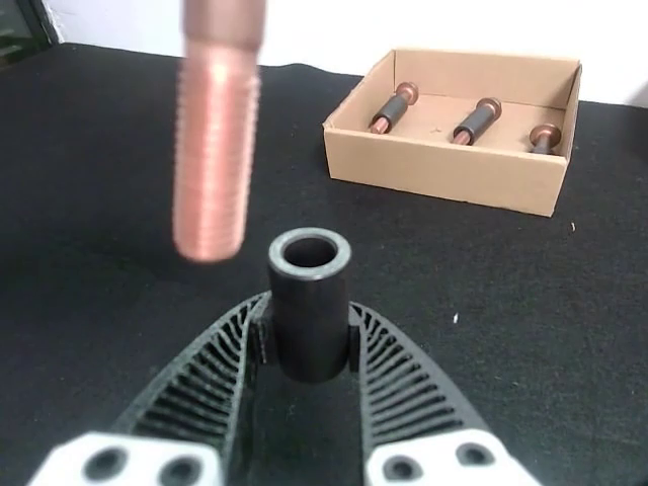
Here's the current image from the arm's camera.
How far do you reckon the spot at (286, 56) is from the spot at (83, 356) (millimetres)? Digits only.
276

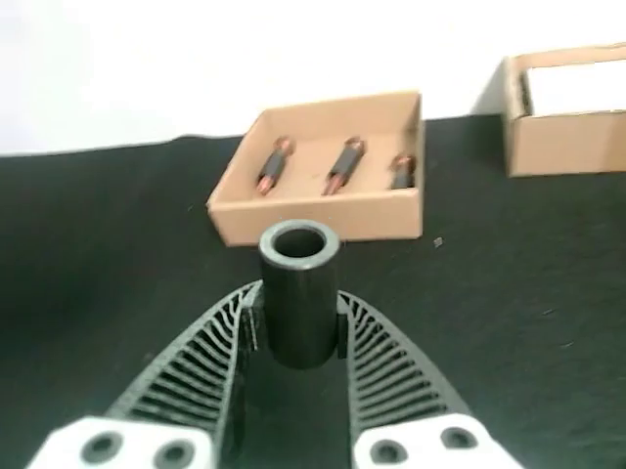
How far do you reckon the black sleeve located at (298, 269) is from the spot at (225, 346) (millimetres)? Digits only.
25

